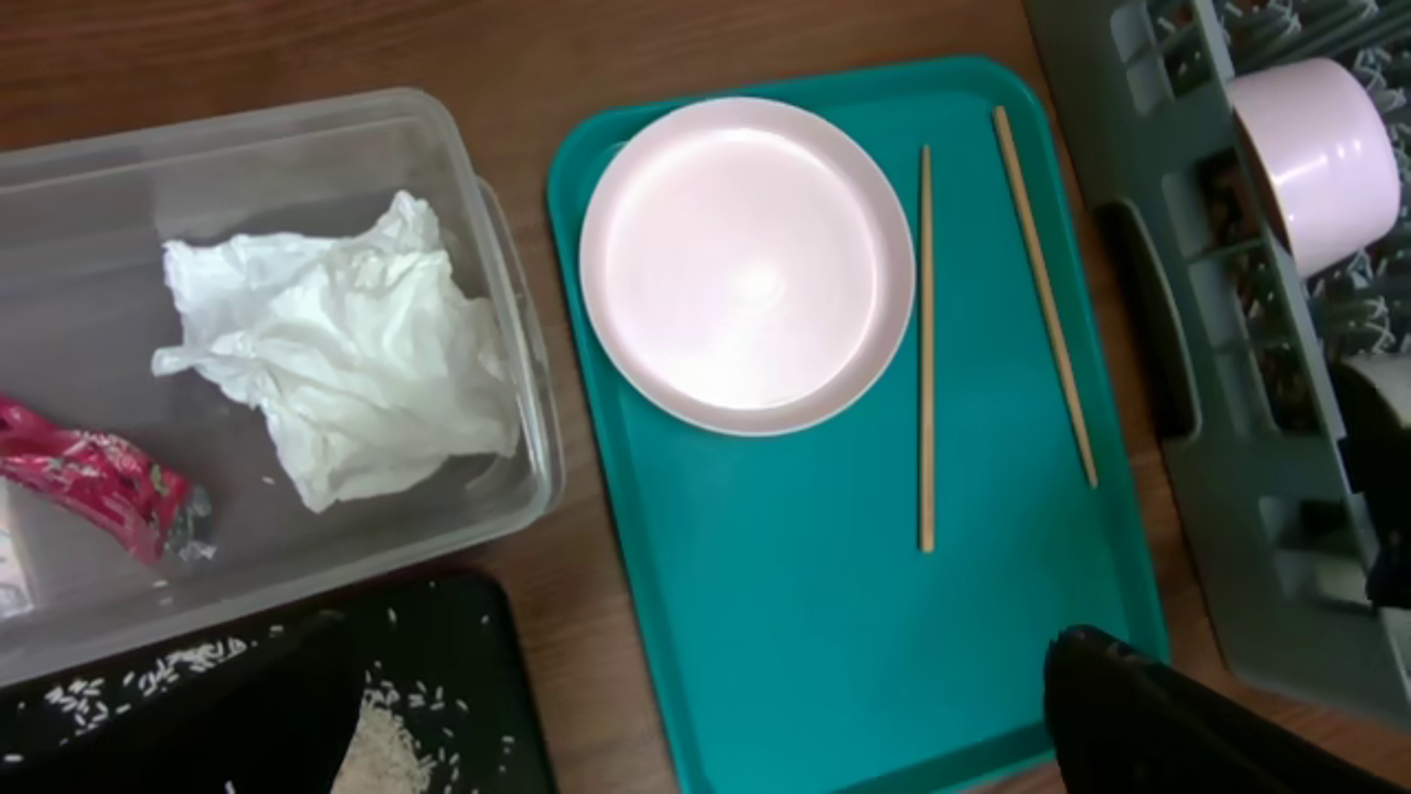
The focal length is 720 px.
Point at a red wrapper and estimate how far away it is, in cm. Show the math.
Location: (80, 466)
Edges: (75, 513), (120, 439)
Size in pixels = sqrt((120 - 75)^2 + (513 - 439)^2) = 87 px
Physical size ≈ 3.9 cm
Distance from the camera = focal length * physical size / size in pixels = 720 * 3.9 / 87 = 32.3 cm
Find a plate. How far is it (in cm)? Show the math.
Location: (746, 252)
Edges: (626, 145), (867, 387)
Size in pixels = sqrt((867 - 626)^2 + (387 - 145)^2) = 342 px
Physical size ≈ 18.8 cm
Distance from the camera = focal length * physical size / size in pixels = 720 * 18.8 / 342 = 39.6 cm
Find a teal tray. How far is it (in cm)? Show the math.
Location: (845, 651)
Edges: (610, 489), (1104, 376)
Size in pixels = sqrt((1104 - 610)^2 + (489 - 376)^2) = 507 px
Physical size ≈ 30.6 cm
Distance from the camera = focal length * physical size / size in pixels = 720 * 30.6 / 507 = 43.5 cm
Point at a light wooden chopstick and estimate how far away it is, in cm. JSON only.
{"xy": [1002, 117], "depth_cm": 44.2}
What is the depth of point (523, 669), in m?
0.379
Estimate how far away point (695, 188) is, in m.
0.405
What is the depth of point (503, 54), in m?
0.398
